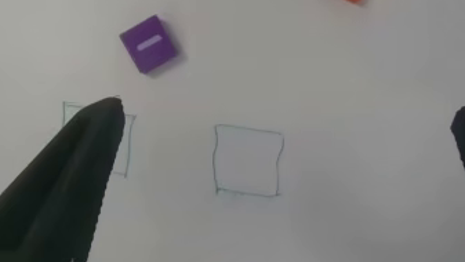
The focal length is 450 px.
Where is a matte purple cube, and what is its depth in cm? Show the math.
Position in the image: (148, 42)
Edge pixels: (138, 25), (160, 65)
Size in pixels = √((160 - 138)² + (65 - 25)²) = 46 px
Physical size ≈ 3.1 cm
Depth = focal length · physical size / size in pixels = 450 · 3.1 / 46 = 30.3 cm
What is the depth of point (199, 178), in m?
0.327
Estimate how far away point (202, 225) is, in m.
0.329
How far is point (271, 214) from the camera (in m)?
0.331
